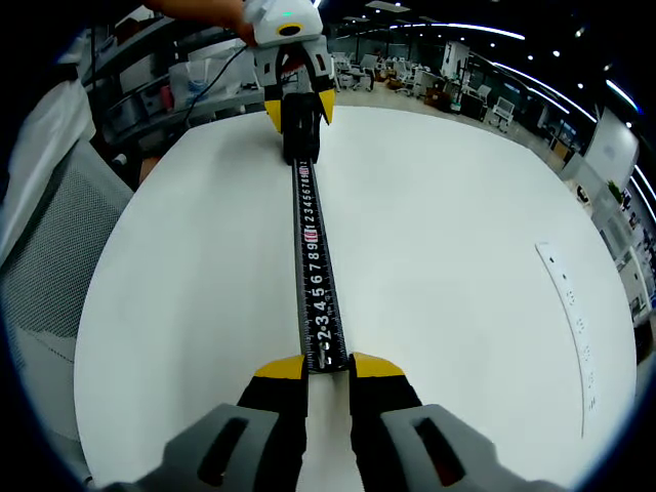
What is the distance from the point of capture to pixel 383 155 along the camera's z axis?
0.285 metres

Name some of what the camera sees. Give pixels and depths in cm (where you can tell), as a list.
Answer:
- case [300,123]: 22.0 cm
- white power strip [570,308]

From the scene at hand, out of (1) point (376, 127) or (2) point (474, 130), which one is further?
(2) point (474, 130)

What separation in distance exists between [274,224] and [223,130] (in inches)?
12.52

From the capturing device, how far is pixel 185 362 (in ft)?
0.385

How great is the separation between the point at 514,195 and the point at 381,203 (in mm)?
271

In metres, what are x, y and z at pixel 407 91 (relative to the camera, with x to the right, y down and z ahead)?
(1.663, -3.587, 3.644)

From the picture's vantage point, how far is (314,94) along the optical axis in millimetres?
218

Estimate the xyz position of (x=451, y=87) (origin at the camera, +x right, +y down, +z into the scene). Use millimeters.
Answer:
(2399, -3339, 2932)

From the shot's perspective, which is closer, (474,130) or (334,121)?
(334,121)

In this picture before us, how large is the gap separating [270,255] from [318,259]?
0.145ft

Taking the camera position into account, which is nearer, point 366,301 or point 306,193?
point 366,301

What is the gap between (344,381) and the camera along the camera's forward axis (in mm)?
120

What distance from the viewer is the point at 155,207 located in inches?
8.39

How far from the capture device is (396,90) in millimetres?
3743

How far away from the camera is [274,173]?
0.812ft

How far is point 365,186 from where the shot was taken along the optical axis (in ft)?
0.778

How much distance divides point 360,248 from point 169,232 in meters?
0.203
